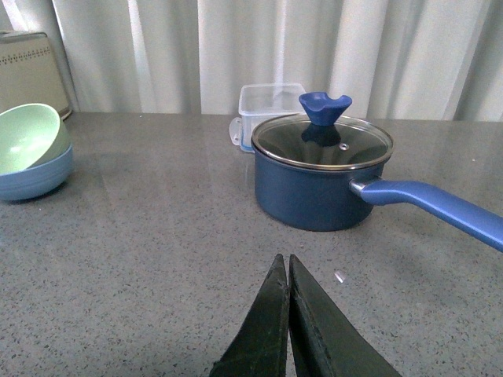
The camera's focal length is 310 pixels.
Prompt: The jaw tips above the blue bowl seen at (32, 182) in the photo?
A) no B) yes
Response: A) no

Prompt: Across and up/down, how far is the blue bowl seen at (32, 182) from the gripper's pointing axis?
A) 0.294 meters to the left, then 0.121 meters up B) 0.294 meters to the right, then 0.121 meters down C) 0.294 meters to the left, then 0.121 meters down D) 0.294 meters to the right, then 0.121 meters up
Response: C) 0.294 meters to the left, then 0.121 meters down

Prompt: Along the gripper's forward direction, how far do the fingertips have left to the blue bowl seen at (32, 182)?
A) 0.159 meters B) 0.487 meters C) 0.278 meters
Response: C) 0.278 meters

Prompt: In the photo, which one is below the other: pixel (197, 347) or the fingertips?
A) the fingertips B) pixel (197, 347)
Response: B) pixel (197, 347)

